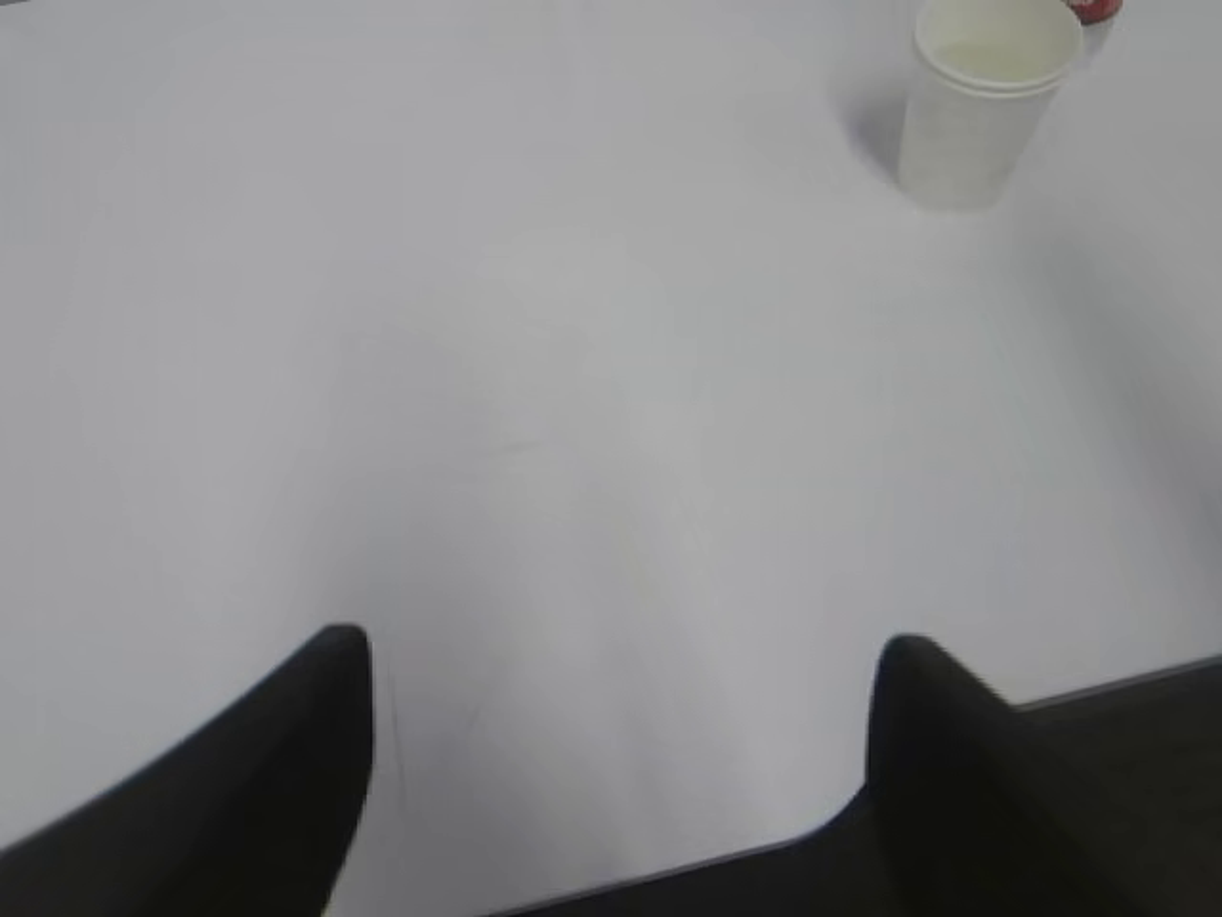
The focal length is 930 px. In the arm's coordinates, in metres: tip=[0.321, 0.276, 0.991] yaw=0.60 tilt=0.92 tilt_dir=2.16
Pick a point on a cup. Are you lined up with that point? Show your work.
Cup: pixel (995, 58)
Spot straight below the gripper: (611, 895)
Error right in the image ≈ 0.163 m
Error up in the image ≈ 0.321 m
Image right, in the arm's axes = (cos(yaw), sin(yaw)) = (cos(0.60), sin(0.60)) = (0.825, 0.565)
Image up, in the arm's axes = (-sin(yaw), cos(yaw)) = (-0.565, 0.825)
Move = error right × image right + error up × image up = 0.163 × (0.825, 0.565) + 0.321 × (-0.565, 0.825) = (-0.047, 0.357) m
Goal = tip + move = (0.321, 0.276) + (-0.047, 0.357) = (0.274, 0.633) m
Distance to move = √((-0.047)² + 0.357²) = 0.360 m
Lined up (within 0.02 m)? 0.360 ≥ 0.02, so no
